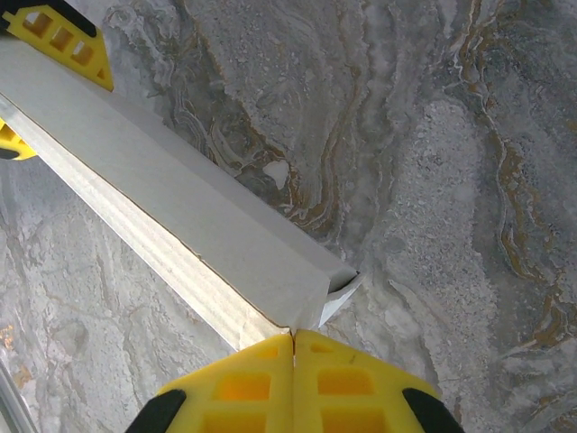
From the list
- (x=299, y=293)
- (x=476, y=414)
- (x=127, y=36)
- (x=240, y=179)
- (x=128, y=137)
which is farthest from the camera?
(x=127, y=36)

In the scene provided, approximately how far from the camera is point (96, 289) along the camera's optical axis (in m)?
0.29

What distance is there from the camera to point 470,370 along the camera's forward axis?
0.21 meters

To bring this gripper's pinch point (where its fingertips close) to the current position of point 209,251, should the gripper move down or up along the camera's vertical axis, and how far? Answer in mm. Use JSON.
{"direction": "up", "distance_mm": 24}

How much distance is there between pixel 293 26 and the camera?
26.9cm

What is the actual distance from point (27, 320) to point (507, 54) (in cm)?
42.8

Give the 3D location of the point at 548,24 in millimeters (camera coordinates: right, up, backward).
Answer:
(166, 123, -224)

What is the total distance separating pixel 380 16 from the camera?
252 millimetres

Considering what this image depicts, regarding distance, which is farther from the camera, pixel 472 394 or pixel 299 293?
pixel 472 394

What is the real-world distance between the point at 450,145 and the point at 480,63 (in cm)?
5.9

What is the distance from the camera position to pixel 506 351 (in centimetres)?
21.2

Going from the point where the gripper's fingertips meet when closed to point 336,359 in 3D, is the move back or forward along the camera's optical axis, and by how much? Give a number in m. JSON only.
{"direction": "back", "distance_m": 0.018}

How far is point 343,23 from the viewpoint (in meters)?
0.26

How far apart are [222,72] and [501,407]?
30.1 cm

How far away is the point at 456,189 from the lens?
0.748 feet

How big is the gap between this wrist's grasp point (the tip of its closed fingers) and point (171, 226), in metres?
0.06

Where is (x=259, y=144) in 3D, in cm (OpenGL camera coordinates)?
(-2.3, 5.4, -26.6)

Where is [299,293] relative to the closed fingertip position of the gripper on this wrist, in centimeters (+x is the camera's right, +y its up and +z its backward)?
(0.2, 1.3, -1.1)

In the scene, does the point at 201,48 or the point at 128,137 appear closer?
the point at 128,137

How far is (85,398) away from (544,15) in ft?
1.43

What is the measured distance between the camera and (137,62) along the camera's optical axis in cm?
30.2

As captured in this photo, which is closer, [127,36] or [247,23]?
[247,23]

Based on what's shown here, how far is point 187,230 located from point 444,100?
199 mm

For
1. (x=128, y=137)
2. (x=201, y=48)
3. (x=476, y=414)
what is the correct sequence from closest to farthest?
(x=128, y=137), (x=476, y=414), (x=201, y=48)

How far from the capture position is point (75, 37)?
0.18m

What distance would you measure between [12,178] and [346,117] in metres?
0.31

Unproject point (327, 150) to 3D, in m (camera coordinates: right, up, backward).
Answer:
(0.027, 0.048, -0.252)
